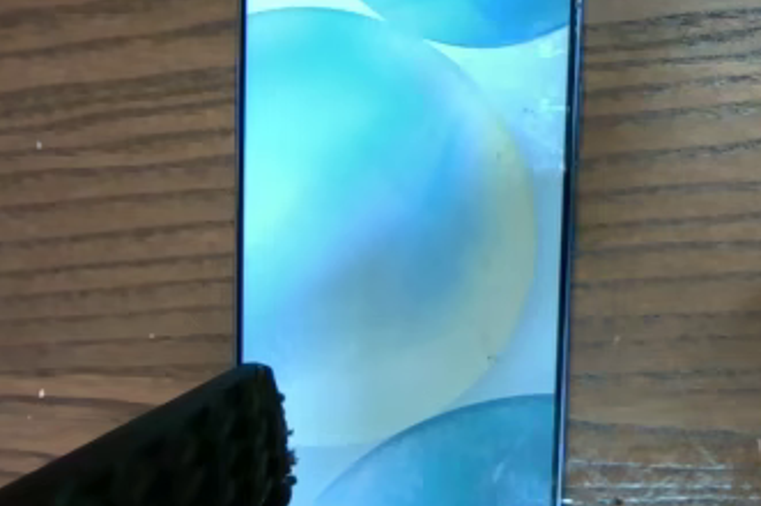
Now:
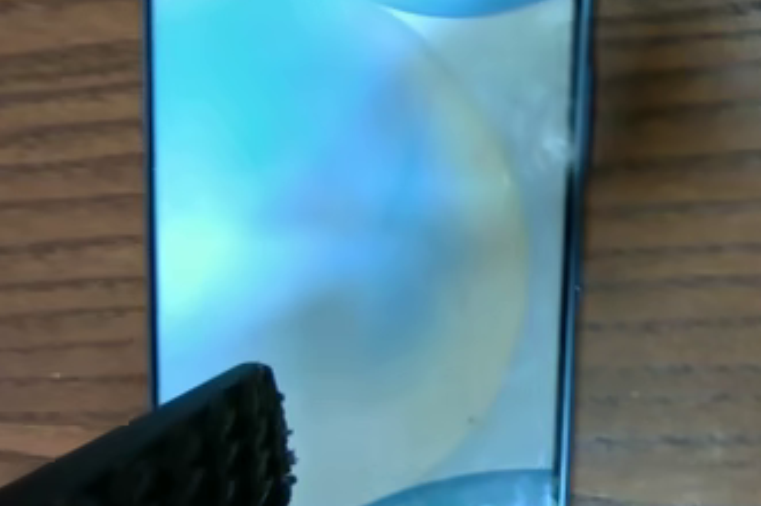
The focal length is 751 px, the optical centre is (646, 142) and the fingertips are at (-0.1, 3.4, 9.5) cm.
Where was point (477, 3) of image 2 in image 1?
[496, 37]
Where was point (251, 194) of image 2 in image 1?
[319, 184]
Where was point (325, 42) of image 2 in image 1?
[380, 67]
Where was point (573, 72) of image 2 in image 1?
[569, 88]
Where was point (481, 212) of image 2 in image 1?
[497, 196]
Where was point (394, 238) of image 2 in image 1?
[429, 216]
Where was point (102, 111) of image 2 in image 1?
[196, 123]
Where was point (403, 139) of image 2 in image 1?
[437, 139]
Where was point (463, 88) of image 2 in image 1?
[485, 101]
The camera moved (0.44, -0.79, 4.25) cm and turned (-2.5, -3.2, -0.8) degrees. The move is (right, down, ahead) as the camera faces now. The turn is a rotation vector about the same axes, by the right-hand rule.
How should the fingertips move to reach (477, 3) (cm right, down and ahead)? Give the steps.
Match in image 1: (496, 37)
Lens distortion: small
With the camera's turn undone = (496, 37) rotated by (2.5, 3.2, 0.8) degrees = (540, 3)
Disparity in x = 540 - 477 = 63 px
Pixels from centre = 540 - 646 = -106 px
Depth = (focal length * move right - pixels from centre * move ahead) / disparity = (751 * 0.44 - (-106) * 4.25) / 63 = (330.44 - (-450.5)) / 63 = 780.94 / 63 = 12.4 cm
Right of the camera = (x - centre x) * depth / focal length = (477 - 646) * 12.4 / 751 = -2.8 cm
Down from the camera = (y - centre y) * depth / focal length = (3 - 142) * 12.4 / 751 = -2.3 cm
From the fingertips = (right, down, depth) - fingertips = (-2.8, -2.3, 12.4) - (-0.1, 3.4, 9.5) = (-2.7, -5.7, 2.9) cm
Between the fingers? no
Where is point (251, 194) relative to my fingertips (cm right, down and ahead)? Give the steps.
Match in image 1: (319, 184)
Lens distortion: small
With the camera's turn undone = (319, 184) rotated by (2.5, 3.2, 0.8) degrees = (368, 146)
Disparity in x = 368 - 251 = 117 px
Pixels from centre = 368 - 646 = -278 px
Depth = (focal length * move right - pixels from centre * move ahead) / disparity = (751 * 0.44 - (-278) * 4.25) / 117 = (330.44 - (-1181.5)) / 117 = 1511.94 / 117 = 12.9 cm
Right of the camera = (x - centre x) * depth / focal length = (251 - 646) * 12.9 / 751 = -6.8 cm
Down from the camera = (y - centre y) * depth / focal length = (194 - 142) * 12.9 / 751 = 0.9 cm
From the fingertips = (right, down, depth) - fingertips = (-6.8, 0.9, 12.9) - (-0.1, 3.4, 9.5) = (-6.7, -2.5, 3.4) cm
Between the fingers? no
